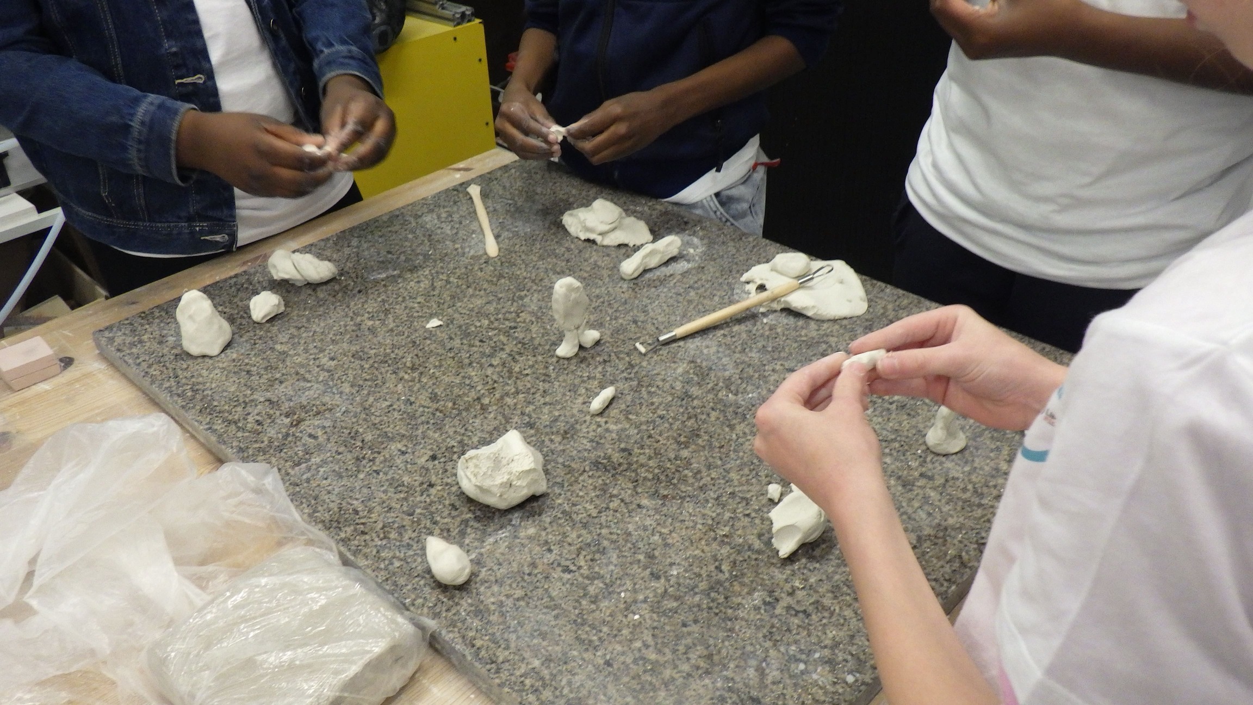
As the crow flies, the wooden-handled clay tool @ <736, 308> to the flattened clay piece @ <814, 292> is 6.9 cm.
From where the picture was taken, the flattened clay piece @ <814, 292> is about 82.7 cm away.
From the lens, the wooden-handled clay tool @ <736, 308> is about 81.4 cm away.
The yellow machine @ <433, 101> sits 145.7 cm from the camera.
